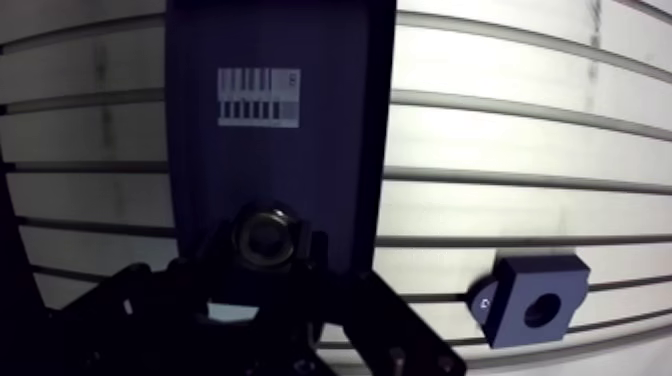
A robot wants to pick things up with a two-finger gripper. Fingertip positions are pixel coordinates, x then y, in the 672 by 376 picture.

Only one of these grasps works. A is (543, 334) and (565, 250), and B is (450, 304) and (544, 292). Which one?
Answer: A

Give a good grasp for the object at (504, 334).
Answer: [[481, 339], [519, 251]]

